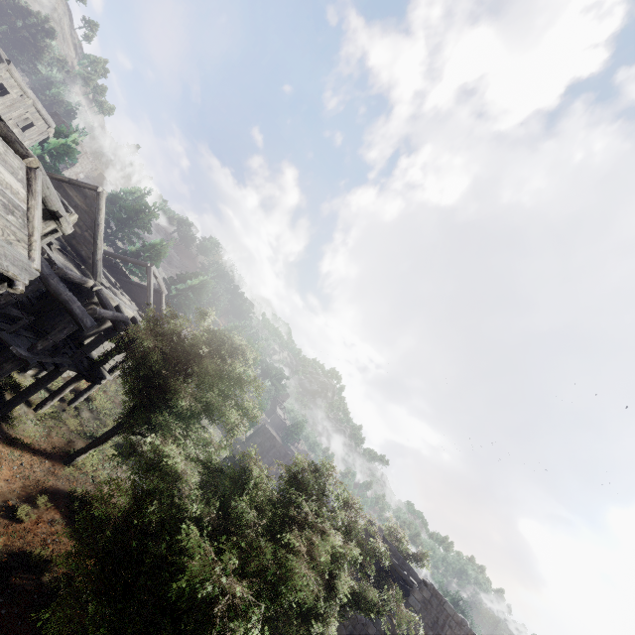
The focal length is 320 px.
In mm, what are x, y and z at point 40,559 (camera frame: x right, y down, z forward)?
(-9239, 8049, 10578)

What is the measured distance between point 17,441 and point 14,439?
163 mm

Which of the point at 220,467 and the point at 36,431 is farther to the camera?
the point at 36,431

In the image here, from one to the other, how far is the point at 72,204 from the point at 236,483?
16.8m

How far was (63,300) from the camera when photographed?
517 inches

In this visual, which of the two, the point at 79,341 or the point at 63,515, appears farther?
the point at 79,341

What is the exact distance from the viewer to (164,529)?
290 inches

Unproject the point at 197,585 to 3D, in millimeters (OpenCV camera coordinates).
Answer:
(-1915, 4299, 5086)

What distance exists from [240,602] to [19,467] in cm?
1265

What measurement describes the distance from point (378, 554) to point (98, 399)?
18280 millimetres

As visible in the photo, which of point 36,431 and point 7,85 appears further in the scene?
point 7,85

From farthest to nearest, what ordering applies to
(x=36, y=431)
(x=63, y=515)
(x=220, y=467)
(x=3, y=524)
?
(x=36, y=431) > (x=63, y=515) > (x=3, y=524) > (x=220, y=467)

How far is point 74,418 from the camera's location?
56.7ft

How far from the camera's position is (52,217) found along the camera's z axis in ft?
28.7

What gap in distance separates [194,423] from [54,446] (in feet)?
20.6

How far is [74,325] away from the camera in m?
13.1

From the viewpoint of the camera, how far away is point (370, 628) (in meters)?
16.9

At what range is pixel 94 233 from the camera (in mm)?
16484

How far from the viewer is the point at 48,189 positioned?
800cm

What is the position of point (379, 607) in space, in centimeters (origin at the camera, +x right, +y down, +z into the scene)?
(211, 988, 1080)

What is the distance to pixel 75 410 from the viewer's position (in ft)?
59.0

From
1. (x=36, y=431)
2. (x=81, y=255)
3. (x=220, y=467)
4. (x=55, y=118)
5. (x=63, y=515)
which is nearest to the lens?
(x=220, y=467)

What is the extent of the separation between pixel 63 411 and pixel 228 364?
10.0 m
